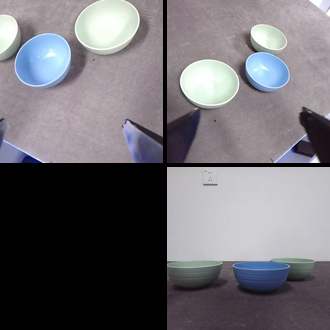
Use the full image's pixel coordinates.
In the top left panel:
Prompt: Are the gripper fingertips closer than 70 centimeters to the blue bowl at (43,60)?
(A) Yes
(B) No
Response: A

